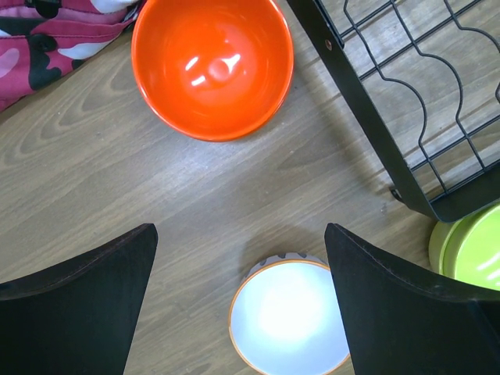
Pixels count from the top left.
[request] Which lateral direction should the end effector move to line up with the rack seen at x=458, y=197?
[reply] Right.
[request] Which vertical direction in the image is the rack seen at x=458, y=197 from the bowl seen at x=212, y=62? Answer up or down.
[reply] Down.
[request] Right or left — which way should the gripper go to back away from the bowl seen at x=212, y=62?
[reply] Right.
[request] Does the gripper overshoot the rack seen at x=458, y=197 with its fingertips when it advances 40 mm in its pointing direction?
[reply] No.
